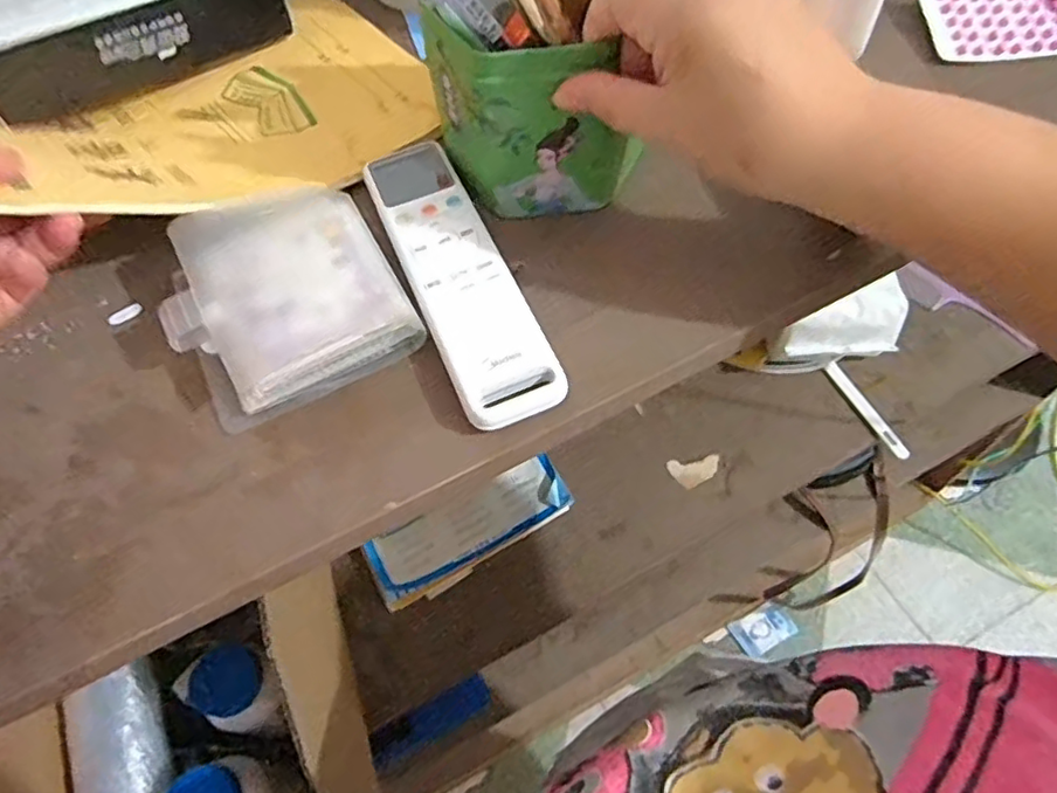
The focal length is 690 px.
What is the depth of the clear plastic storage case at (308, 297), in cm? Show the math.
Endpoints: (169, 345), (379, 246)
Actual size ~ 10.8 cm
Apparent size = sqrt((379 - 169)**2 + (345 - 246)**2) = 232 px
Depth = focal length * actual size / apparent size = 690 * 10.8 / 232 = 32.1 cm
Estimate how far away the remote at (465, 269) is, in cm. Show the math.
Endpoints: (407, 147), (525, 419)
Actual size ~ 14.3 cm
Apparent size = sqrt((525 - 407)**2 + (419 - 147)**2) = 296 px
Depth = focal length * actual size / apparent size = 690 * 14.3 / 296 = 33.3 cm
